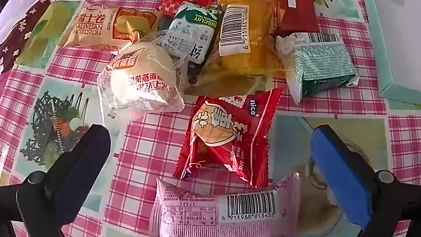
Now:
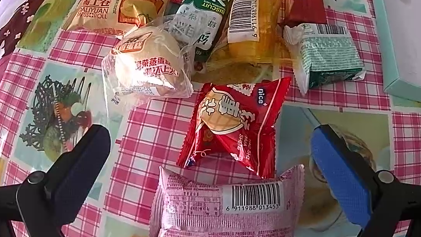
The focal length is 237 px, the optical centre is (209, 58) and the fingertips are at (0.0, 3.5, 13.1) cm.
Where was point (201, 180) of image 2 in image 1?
[198, 191]
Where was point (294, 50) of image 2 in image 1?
[287, 60]
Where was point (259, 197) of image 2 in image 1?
[254, 206]
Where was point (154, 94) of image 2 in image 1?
[148, 108]
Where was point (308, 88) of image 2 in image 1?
[301, 97]
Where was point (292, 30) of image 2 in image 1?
[284, 40]
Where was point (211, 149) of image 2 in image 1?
[205, 161]
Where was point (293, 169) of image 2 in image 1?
[288, 178]
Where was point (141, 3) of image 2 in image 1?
[134, 19]
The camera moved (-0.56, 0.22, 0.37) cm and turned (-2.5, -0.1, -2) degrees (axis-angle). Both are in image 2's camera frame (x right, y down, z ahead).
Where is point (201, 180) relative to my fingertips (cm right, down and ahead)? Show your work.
Same point in image 1: (198, 191)
Lens distortion: too large to triangulate
Depth by eye ≈ 16.6 cm
Right of the camera ≈ -0.6 cm
Down from the camera ≈ 9.4 cm
Offset = (right, down, depth) - fingertips = (-0.6, 9.4, 16.6) - (0.0, 3.5, 13.1) = (-0.6, 5.9, 3.5) cm
Is that point where the fingertips would close? no
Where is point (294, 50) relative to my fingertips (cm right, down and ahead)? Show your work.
Same point in image 1: (287, 60)
Lens distortion: small
Without the rotation = (287, 60) rotated by (2.5, 0.1, 2) degrees = (288, 52)
Parallax in x = 288 - 294 = -6 px, too small to triangulate
Depth by eye ≈ 20.9 cm
Right of the camera ≈ 7.9 cm
Down from the camera ≈ -0.8 cm
Offset = (right, down, depth) - fingertips = (7.9, -0.8, 20.9) - (0.0, 3.5, 13.1) = (7.9, -4.3, 7.8) cm
Is that point where the fingertips would close? no
